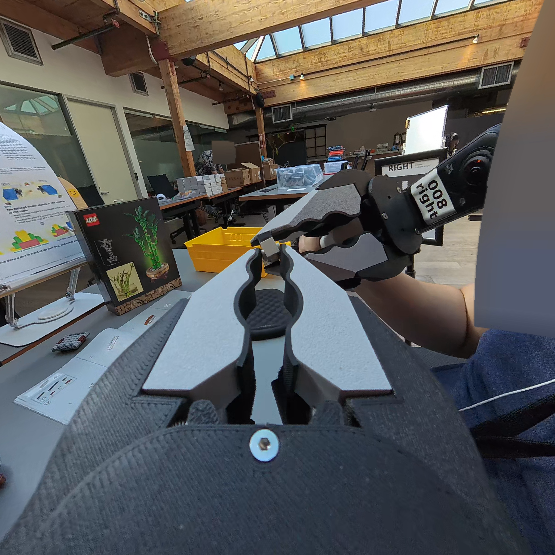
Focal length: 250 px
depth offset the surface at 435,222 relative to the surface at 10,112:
-309.6cm
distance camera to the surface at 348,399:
6.4cm
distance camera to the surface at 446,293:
36.4cm
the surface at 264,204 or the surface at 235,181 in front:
The surface at 264,204
